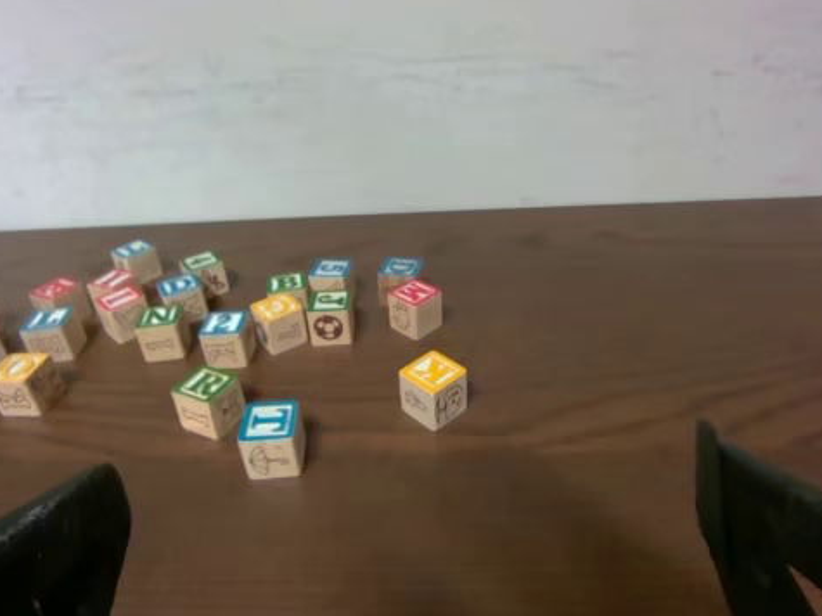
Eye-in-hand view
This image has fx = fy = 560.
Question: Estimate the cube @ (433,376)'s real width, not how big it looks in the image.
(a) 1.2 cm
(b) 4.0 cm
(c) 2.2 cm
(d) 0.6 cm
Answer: b

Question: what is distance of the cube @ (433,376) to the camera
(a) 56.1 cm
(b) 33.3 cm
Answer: b

